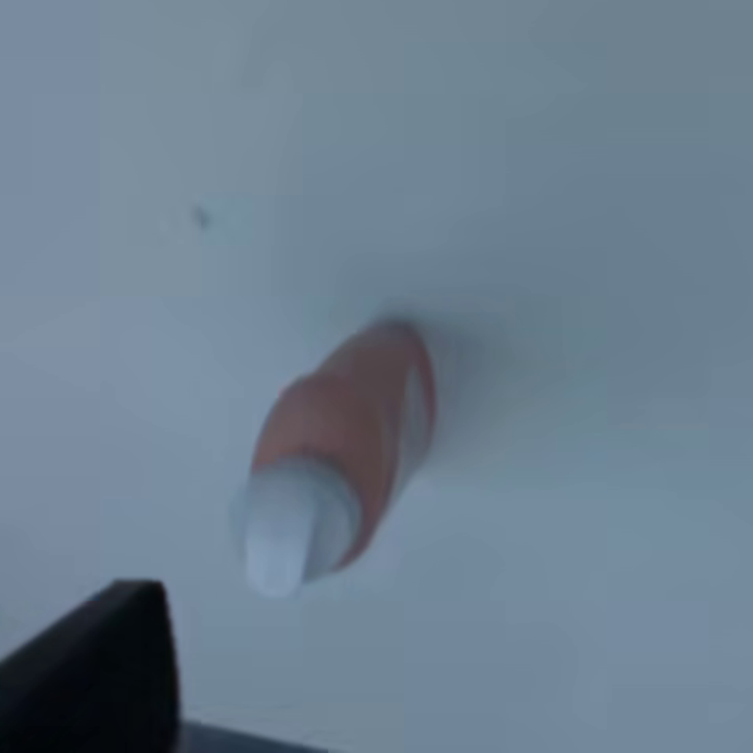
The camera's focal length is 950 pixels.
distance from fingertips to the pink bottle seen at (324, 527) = 107 mm.
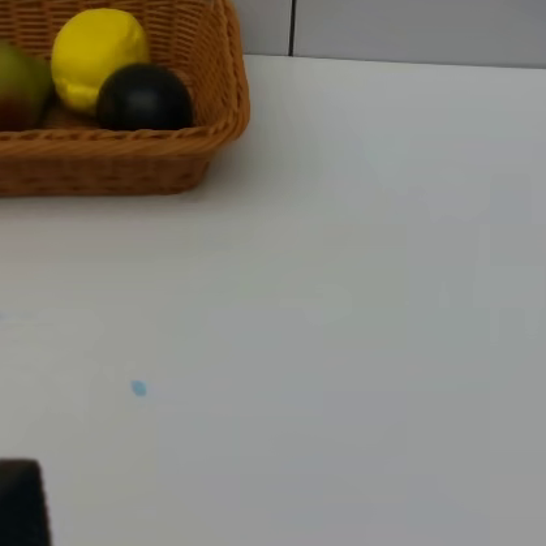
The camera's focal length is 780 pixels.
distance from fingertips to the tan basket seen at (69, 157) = 407 mm.
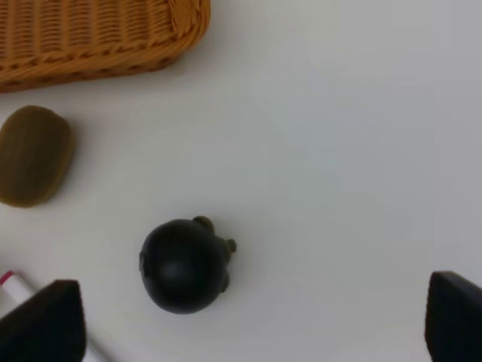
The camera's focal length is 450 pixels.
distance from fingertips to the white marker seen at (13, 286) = 277 mm.
